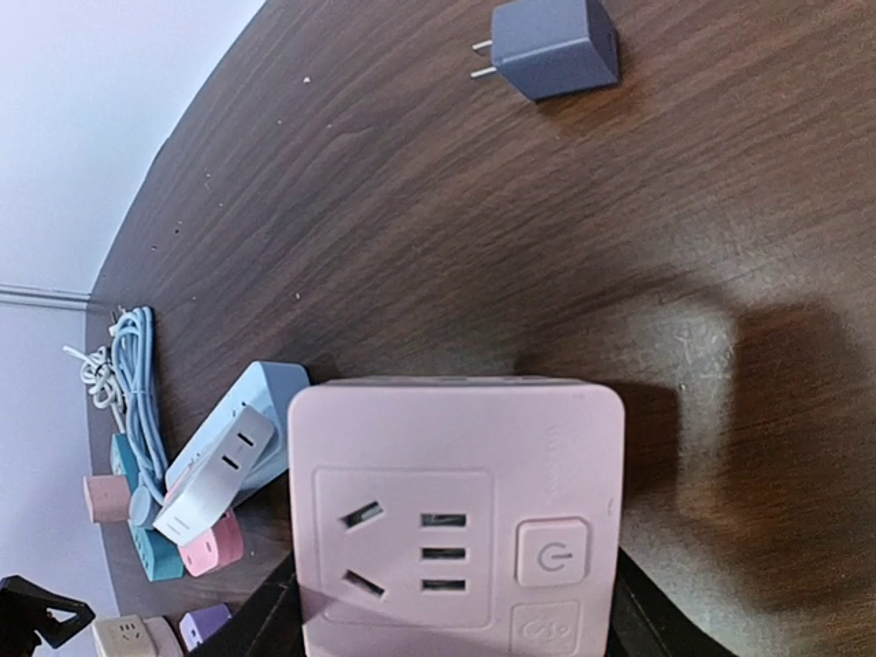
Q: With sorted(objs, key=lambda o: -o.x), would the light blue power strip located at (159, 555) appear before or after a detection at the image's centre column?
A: after
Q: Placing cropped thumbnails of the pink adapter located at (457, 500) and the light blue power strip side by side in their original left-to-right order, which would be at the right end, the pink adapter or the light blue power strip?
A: the pink adapter
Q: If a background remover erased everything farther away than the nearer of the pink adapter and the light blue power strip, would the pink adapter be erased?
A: no
